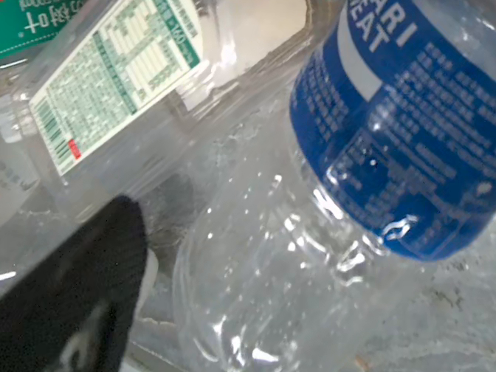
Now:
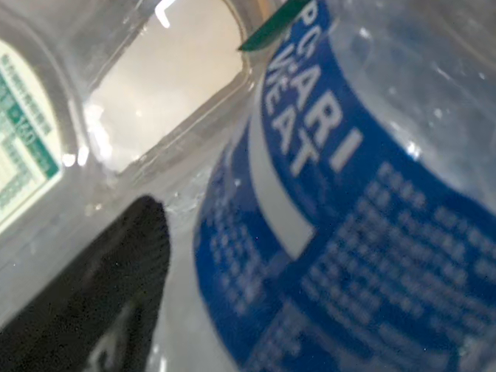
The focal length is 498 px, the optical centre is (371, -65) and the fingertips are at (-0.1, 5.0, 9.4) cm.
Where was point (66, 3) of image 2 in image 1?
out of view
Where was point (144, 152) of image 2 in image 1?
[256, 60]
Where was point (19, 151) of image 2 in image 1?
[171, 49]
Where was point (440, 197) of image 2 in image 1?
[462, 65]
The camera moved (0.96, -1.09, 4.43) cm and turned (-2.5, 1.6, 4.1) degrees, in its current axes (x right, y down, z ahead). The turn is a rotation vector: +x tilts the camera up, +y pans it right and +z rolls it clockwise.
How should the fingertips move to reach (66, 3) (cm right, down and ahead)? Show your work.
In image 1: out of view, so can't triangulate
Depth ≈ 9.5 cm
Right of the camera = (x - centre x) * depth / focal length = (66 - 371) * 9.5 / 498 = -5.8 cm
Down from the camera = (y - centre y) * depth / focal length = (3 - (-65)) * 9.5 / 498 = 1.3 cm
Offset = (right, down, depth) - fingertips = (-5.8, 1.3, 9.5) - (-0.1, 5.0, 9.4) = (-5.7, -3.7, 0.1) cm
Is that point where the fingertips would close? no
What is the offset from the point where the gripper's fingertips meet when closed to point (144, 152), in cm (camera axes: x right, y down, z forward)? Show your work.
In image 1: (256, 60)
Lens distortion: small
Without the rotation = (256, 60) rotated by (2.5, -1.6, -4.1) degrees = (251, 46)
Parallax in x = 251 - 144 = 107 px
Pixels from centre = 251 - 371 = -120 px
Depth = (focal length * move right - pixels from centre * move ahead) / parallax = (498 * 0.96 - (-120) * 4.43) / 107 = (478.08 - (-531.6)) / 107 = 1009.68 / 107 = 9.4 cm
Right of the camera ≈ -4.3 cm
Down from the camera ≈ 3.9 cm
Offset = (right, down, depth) - fingertips = (-4.3, 3.9, 9.4) - (-0.1, 5.0, 9.4) = (-4.2, -1.1, 0.0) cm
Is that point where the fingertips would close? maybe
